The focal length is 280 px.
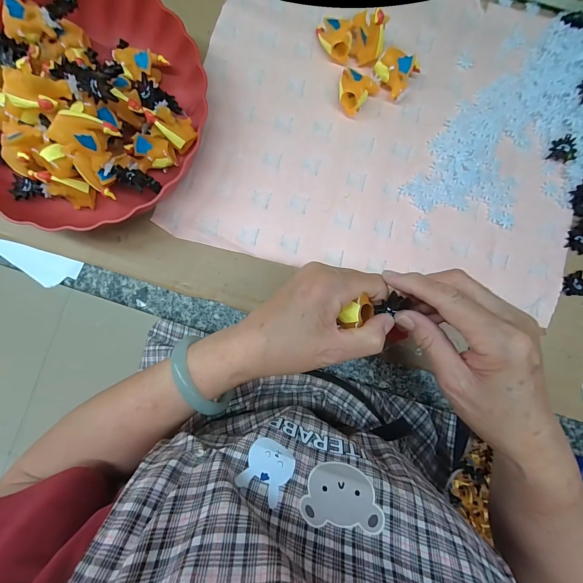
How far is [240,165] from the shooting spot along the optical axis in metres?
0.31

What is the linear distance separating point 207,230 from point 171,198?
0.174 feet

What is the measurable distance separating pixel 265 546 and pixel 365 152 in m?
0.34

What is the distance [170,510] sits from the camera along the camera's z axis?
6.10 inches

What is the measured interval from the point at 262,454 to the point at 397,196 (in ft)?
0.92

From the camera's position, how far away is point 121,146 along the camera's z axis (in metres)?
0.29

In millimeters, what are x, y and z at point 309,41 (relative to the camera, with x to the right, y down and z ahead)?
(20, -280, 318)

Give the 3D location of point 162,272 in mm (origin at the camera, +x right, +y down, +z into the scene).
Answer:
(-137, -20, 302)

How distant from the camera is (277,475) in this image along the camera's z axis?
18.8 cm

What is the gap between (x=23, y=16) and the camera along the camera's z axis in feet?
0.87

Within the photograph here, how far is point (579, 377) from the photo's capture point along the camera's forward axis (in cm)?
30.6

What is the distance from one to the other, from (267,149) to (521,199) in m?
0.28

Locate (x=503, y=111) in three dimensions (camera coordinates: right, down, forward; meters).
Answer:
(0.235, -0.199, 0.315)

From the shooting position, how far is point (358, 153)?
0.31 meters

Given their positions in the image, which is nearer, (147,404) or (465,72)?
(147,404)

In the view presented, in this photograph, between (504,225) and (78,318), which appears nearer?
(504,225)

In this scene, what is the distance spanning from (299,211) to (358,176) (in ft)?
0.25

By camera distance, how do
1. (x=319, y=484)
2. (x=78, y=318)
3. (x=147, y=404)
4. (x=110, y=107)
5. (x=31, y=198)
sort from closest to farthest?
(x=319, y=484)
(x=147, y=404)
(x=110, y=107)
(x=31, y=198)
(x=78, y=318)

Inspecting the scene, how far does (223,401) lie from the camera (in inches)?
8.90

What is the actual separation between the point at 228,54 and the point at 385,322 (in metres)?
0.34

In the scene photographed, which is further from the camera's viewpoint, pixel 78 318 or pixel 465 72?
pixel 78 318

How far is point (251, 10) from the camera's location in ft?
1.06

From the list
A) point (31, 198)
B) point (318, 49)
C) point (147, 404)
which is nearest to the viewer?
point (147, 404)
